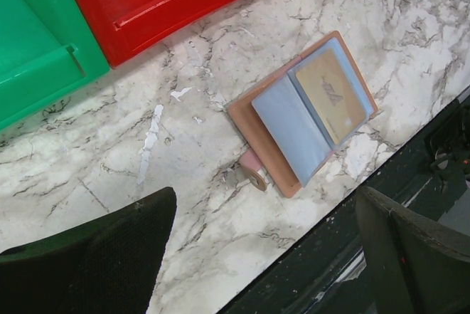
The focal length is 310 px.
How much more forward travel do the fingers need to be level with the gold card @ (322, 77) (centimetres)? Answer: 17.8 centimetres
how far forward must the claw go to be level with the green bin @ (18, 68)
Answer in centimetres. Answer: 5.9 centimetres
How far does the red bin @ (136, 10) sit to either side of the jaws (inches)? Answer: 3.2 inches to the left
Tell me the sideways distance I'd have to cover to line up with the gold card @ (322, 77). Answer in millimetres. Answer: 52 millimetres to the right
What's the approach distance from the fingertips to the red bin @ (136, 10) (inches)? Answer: 4.4 inches
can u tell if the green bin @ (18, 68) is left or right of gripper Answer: left
